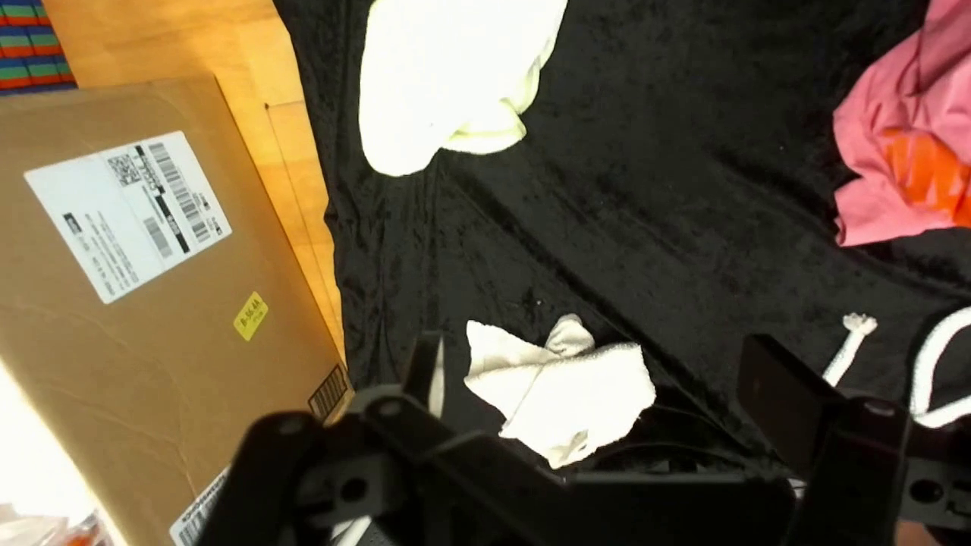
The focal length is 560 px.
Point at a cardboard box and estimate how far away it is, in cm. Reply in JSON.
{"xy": [167, 342], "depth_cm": 44.7}
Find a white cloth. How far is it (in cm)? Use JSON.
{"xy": [567, 389], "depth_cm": 55.5}
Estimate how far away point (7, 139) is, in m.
0.366
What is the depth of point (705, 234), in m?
0.522
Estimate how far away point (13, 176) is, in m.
0.363
